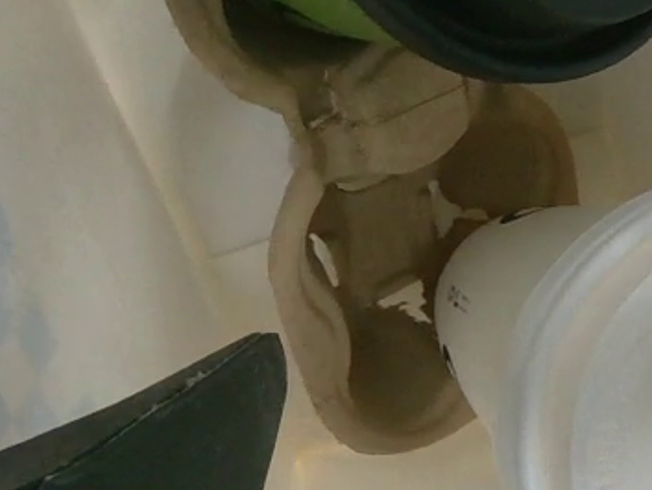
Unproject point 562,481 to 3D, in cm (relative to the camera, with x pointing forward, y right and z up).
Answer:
(13.2, 4.0, -4.1)

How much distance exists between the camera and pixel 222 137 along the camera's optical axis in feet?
0.874

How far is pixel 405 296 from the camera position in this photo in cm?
24.8

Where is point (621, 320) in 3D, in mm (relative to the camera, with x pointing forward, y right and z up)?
(128, 49, -13)

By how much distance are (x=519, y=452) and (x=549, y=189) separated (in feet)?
0.368

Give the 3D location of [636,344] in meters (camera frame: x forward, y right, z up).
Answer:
(0.130, 0.053, -0.017)

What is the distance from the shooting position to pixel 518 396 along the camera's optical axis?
0.134 meters

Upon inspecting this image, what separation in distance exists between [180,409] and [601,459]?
0.232 feet

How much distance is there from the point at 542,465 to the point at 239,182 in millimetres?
164

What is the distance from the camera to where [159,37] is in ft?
0.828

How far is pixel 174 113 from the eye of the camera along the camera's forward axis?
0.262m

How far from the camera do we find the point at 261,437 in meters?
0.144

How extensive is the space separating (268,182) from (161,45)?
0.172 feet

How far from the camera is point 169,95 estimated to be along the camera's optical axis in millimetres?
260

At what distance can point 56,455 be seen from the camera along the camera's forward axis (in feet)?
0.318

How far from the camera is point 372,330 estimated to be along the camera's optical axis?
24.3cm

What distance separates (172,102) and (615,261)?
0.169m
